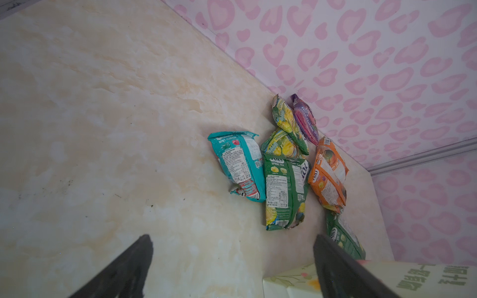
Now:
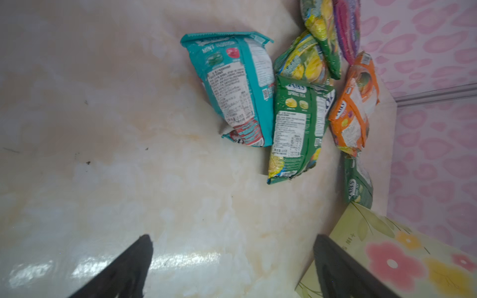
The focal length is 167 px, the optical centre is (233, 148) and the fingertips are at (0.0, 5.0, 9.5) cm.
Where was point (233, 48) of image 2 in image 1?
[235, 139]
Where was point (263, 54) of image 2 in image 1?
[253, 142]
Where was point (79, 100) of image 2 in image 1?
[152, 169]
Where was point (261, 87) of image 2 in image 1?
[254, 160]
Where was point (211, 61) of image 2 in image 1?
[223, 147]
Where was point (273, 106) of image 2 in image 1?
[263, 172]
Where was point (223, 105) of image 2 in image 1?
[231, 170]
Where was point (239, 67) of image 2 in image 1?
[239, 149]
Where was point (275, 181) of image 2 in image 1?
[272, 228]
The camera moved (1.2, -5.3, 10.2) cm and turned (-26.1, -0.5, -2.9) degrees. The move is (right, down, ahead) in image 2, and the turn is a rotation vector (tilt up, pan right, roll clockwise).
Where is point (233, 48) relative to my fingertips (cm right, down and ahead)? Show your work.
Match in image 1: (235, 139)
Lens distortion: small
Corrected for the turn = (235, 139) rotated by (26.1, 0.5, 2.9) degrees = (240, 55)
Disparity in x = 240 − 233 = 7 px, too small to triangulate
Estimated depth ≈ 18.3 cm
Right of the camera ≈ 0.1 cm
Down from the camera ≈ -10.3 cm
From the fingertips = (right, down, depth) − fingertips = (0.1, -10.3, 18.3) − (0.0, 5.0, 9.5) = (0.1, -15.3, 8.8) cm
Between the fingers? no
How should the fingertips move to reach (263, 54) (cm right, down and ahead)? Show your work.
Match in image 1: (253, 142)
Lens distortion: small
Corrected for the turn = (253, 142) rotated by (26.1, 0.5, 2.9) degrees = (260, 60)
Disparity in y = 60 − 54 = 6 px, too small to triangulate
Estimated depth ≈ 21.5 cm
Right of the camera ≈ 3.9 cm
Down from the camera ≈ -11.3 cm
From the fingertips = (right, down, depth) − fingertips = (3.9, -11.3, 21.5) − (0.0, 5.0, 9.5) = (3.9, -16.3, 12.0) cm
Between the fingers? no
